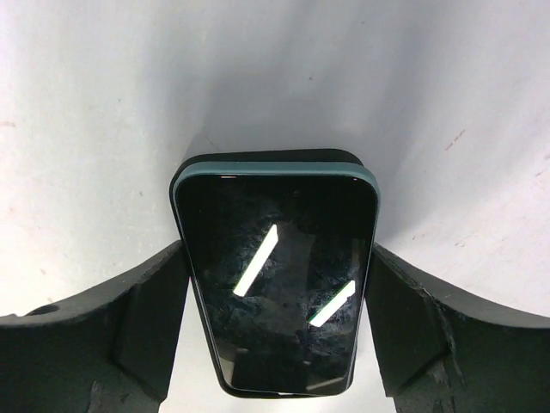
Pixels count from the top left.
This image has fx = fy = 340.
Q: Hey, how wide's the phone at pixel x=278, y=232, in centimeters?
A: I'd say 7.1cm.
